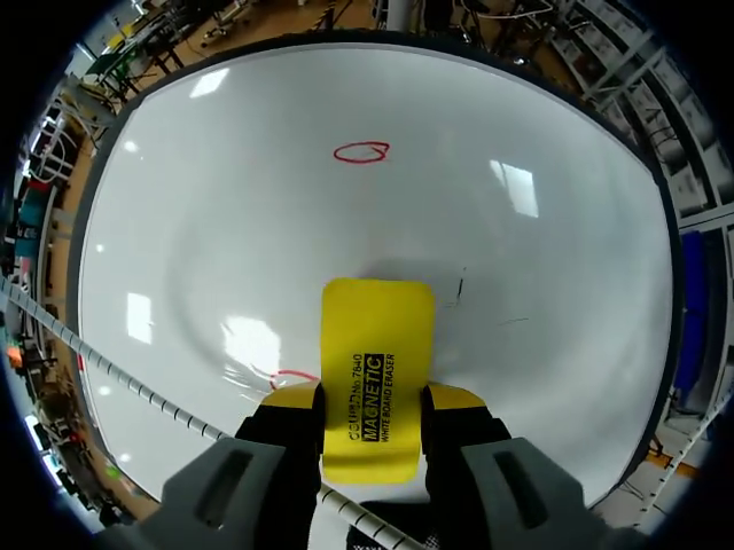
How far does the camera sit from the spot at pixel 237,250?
5.6 inches
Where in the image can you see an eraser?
377,367
